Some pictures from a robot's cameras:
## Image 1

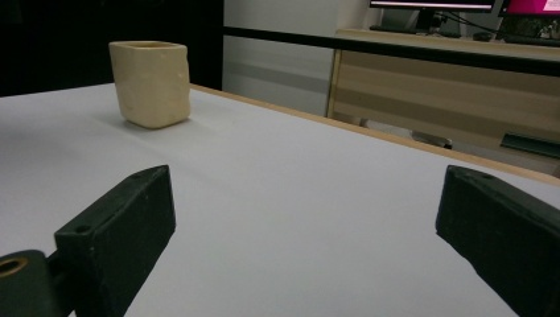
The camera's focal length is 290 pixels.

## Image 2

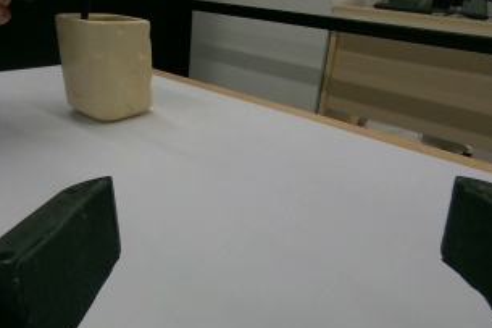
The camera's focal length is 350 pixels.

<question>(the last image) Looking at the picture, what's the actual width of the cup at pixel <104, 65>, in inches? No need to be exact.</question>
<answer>4 in</answer>
